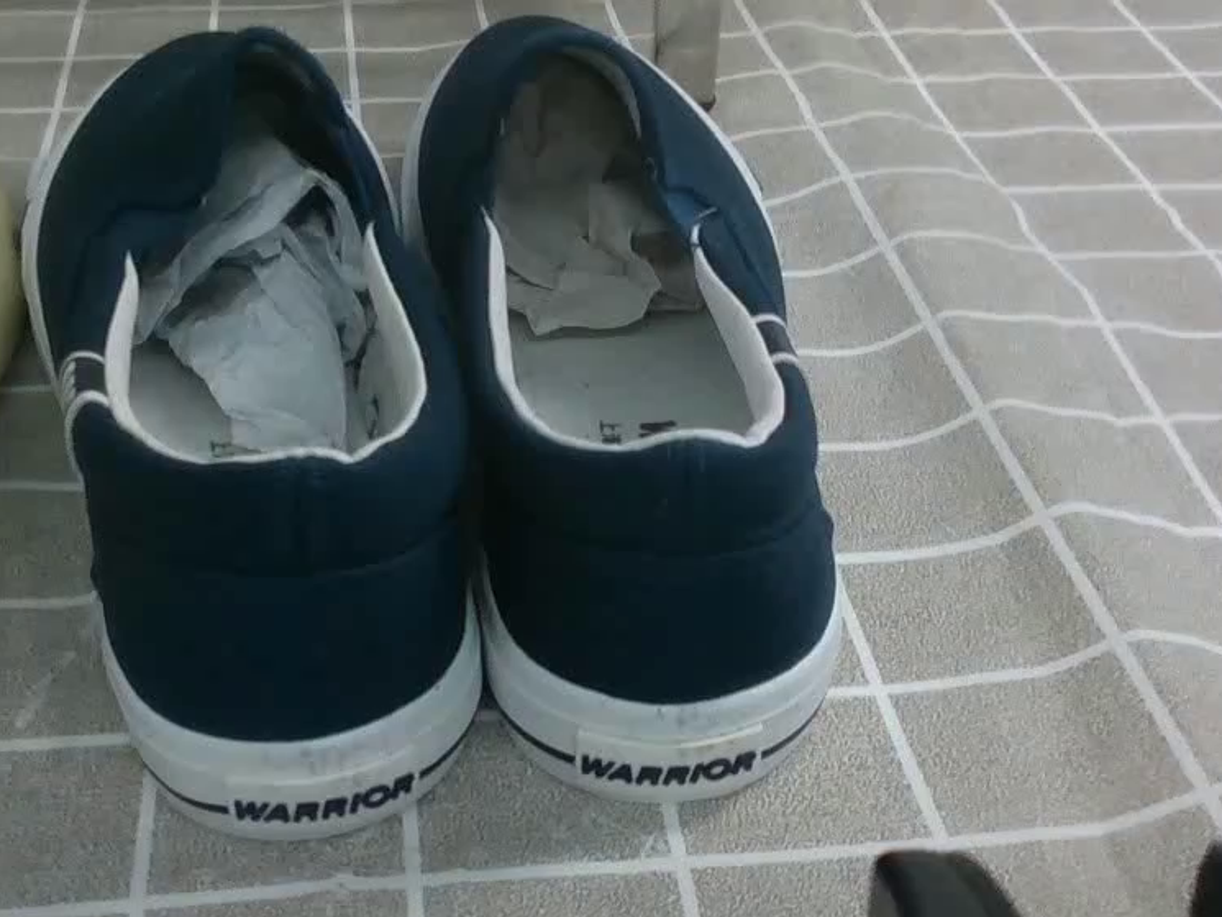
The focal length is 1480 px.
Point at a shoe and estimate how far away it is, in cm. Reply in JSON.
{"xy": [584, 218], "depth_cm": 34.8}
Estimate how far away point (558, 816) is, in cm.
27.9
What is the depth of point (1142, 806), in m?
0.273
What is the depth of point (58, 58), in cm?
54.3
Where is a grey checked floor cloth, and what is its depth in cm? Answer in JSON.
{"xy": [1139, 207], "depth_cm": 44.1}
